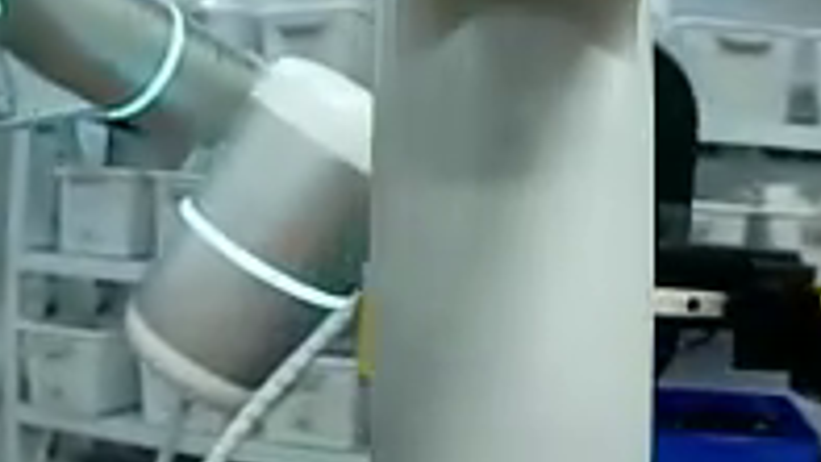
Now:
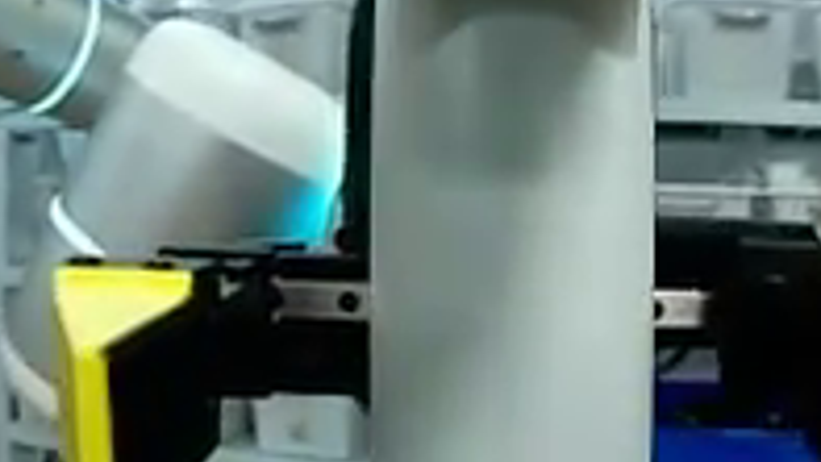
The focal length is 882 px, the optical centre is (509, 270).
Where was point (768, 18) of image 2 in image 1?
[771, 44]
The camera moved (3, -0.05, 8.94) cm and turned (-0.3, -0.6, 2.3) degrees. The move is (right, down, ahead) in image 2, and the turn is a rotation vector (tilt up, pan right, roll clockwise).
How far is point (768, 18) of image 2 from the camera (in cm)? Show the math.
In image 1: (771, 44)
Lens distortion: too large to triangulate
Estimated depth: about 179.0 cm
